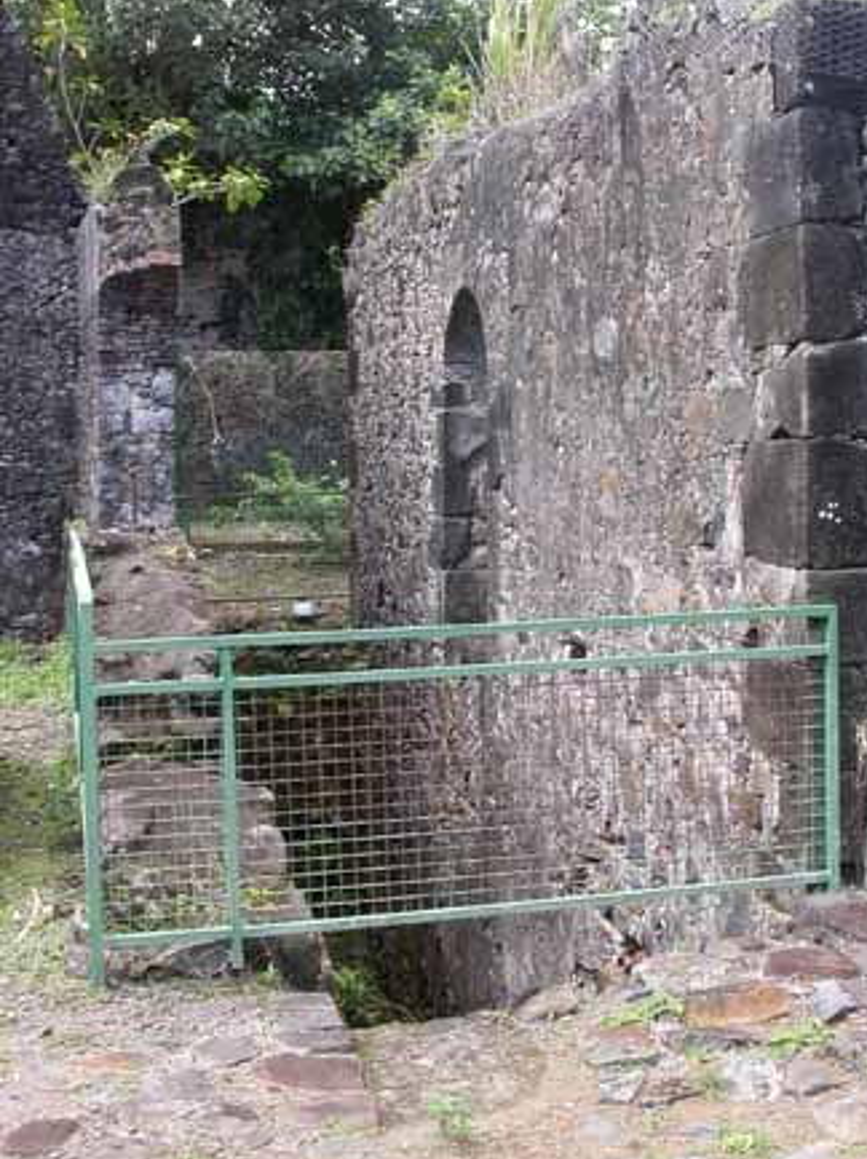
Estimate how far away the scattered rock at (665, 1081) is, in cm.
378.3
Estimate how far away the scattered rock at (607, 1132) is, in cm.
361.9
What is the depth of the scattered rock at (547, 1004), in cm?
489.3
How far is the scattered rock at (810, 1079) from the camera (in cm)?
376.2
